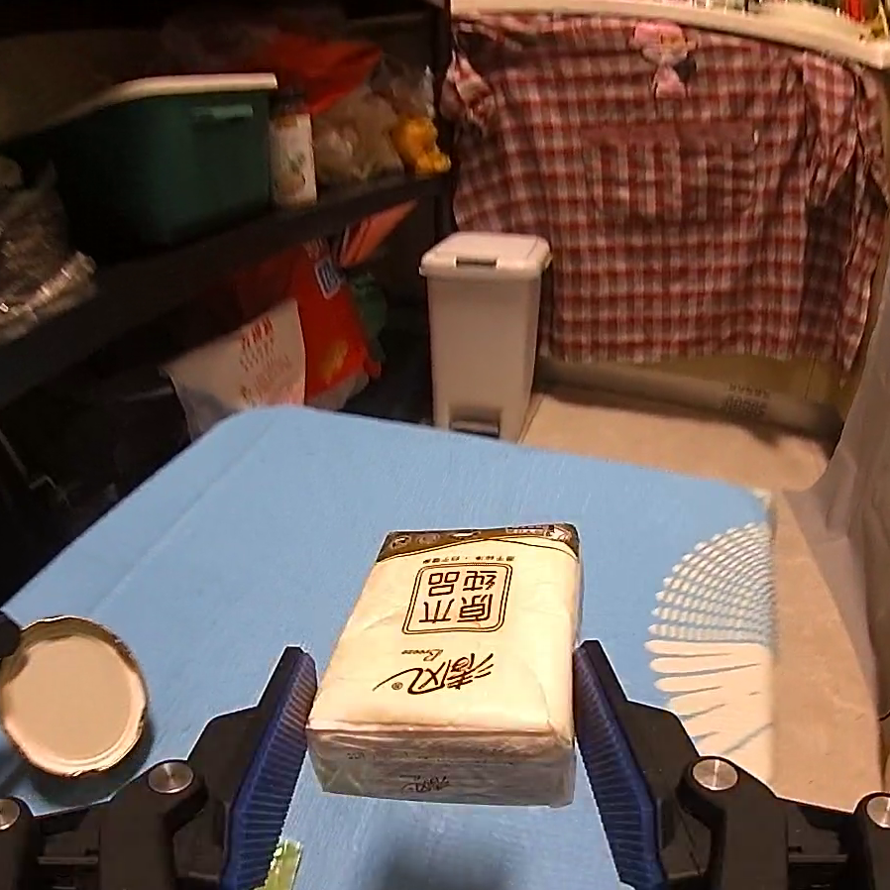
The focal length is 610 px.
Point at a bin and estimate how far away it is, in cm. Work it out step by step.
Position in the image: (483, 329)
Endpoints: (430, 324), (536, 340)
Size in the image = √((536 - 430)² + (340 - 324)²) = 107 px
Real size ≈ 18.3 cm
Depth = focal length · real size / size in the image = 610 · 18.3 / 107 = 104.3 cm
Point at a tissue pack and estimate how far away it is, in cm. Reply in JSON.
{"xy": [460, 646], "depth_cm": 12.0}
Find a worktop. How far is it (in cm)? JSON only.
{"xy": [166, 518], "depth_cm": 41.7}
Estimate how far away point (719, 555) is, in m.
0.381
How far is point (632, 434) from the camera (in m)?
1.147
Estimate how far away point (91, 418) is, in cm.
56.6
